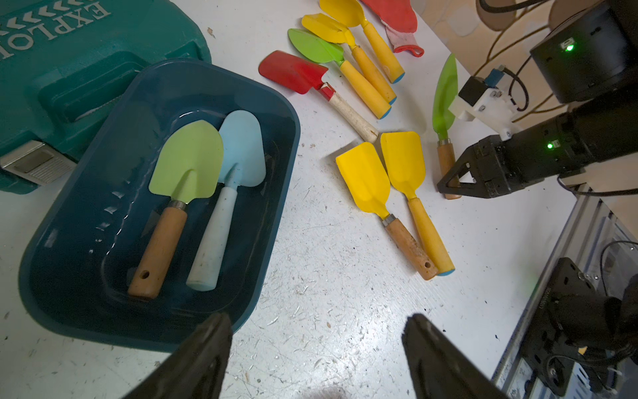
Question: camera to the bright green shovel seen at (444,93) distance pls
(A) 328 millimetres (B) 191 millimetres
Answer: A

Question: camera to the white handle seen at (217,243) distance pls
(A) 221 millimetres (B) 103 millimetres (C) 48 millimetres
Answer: A

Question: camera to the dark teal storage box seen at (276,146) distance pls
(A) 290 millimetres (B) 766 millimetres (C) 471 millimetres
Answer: A

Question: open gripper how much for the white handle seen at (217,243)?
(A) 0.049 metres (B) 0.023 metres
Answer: B

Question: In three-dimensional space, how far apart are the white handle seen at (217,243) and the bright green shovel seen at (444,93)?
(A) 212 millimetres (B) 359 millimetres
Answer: B

